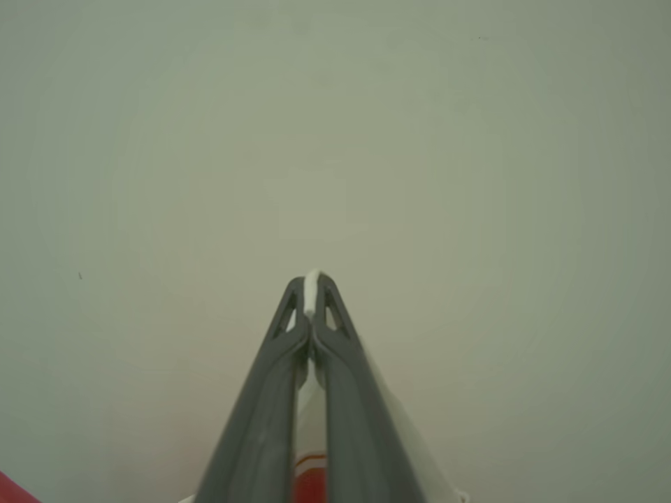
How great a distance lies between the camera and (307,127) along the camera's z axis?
0.414 m

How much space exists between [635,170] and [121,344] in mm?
642

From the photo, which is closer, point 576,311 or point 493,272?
point 576,311

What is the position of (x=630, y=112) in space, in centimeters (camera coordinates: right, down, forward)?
(27.1, -12.8, 31.9)

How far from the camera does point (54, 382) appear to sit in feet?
1.656

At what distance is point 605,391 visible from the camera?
0.257 m

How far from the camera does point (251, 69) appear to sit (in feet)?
1.382

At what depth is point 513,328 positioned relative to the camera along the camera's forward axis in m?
0.349

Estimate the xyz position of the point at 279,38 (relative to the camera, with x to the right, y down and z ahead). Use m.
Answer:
(-0.065, -0.250, 0.413)

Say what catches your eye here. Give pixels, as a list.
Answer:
- garment [311, 419]

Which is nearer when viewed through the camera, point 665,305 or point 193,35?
point 665,305

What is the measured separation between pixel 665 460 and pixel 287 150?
0.458 meters

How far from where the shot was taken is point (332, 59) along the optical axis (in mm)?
405

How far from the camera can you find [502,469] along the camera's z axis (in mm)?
272

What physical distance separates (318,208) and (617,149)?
0.983ft

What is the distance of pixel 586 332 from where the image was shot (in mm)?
284

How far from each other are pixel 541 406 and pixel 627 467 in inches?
2.87

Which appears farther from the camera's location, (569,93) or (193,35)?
(193,35)
